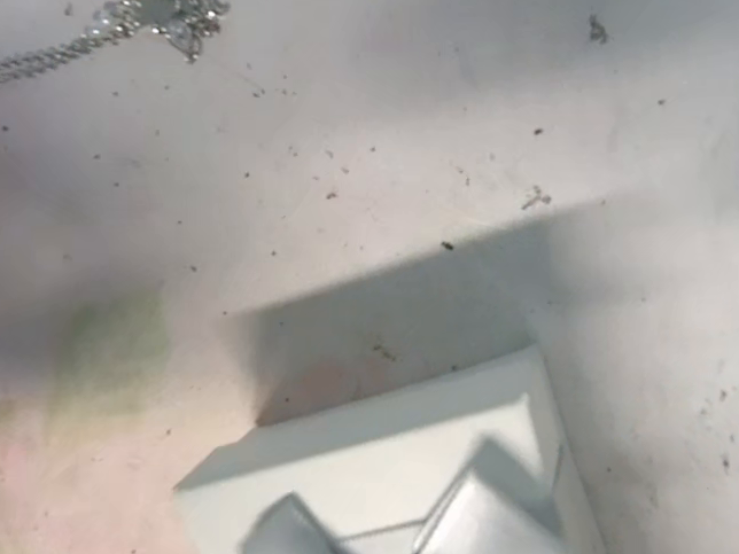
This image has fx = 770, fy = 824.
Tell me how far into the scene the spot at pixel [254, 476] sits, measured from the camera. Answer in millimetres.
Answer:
It's about 145 millimetres away.
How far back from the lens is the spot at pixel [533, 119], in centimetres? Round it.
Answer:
The depth is 16 centimetres.
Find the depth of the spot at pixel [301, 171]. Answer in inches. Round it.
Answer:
7 inches, roughly.
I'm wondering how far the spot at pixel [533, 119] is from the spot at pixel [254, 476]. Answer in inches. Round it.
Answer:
3 inches
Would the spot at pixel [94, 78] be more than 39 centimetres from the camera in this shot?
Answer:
Nope
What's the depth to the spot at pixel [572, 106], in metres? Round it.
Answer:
Roughly 0.15 metres from the viewpoint.
